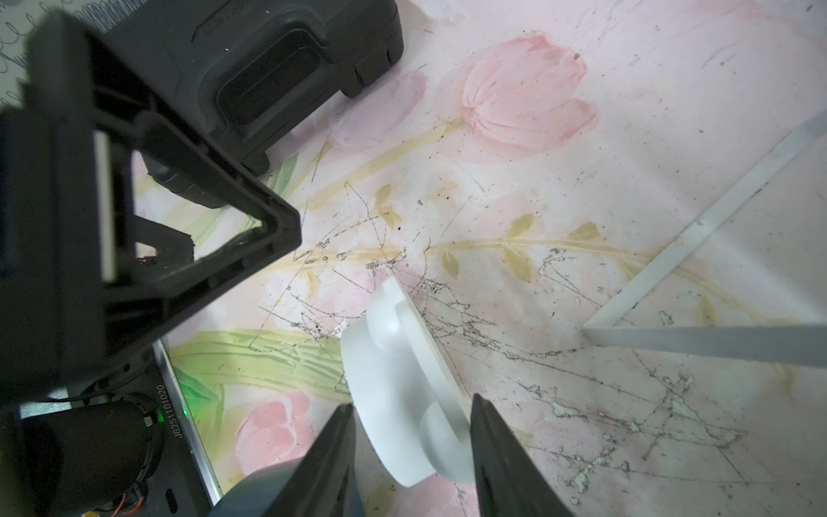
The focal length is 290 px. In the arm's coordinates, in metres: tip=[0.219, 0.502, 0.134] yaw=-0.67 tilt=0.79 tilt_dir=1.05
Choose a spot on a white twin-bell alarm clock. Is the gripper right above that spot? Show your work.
White twin-bell alarm clock: at (398, 381)
Spot straight below the gripper: (419, 406)
Offset right in the image ≈ -0.009 m
Offset up in the image ≈ 0.008 m
Image right, in the arm's axes = (cos(yaw), sin(yaw)) = (cos(-0.67), sin(-0.67)) = (0.784, -0.621)
Image up, in the arm's axes = (-sin(yaw), cos(yaw)) = (0.621, 0.784)
Move = offset right × image right + offset up × image up = -0.009 × (0.784, -0.621) + 0.008 × (0.621, 0.784) = (-0.002, 0.012) m
Goal = tip + move = (0.219, 0.502) + (-0.002, 0.012) = (0.217, 0.514) m
Distance to move = √((-0.002)² + 0.012²) = 0.012 m
Lined up (within 0.02 m)? 0.012 < 0.02, so yes
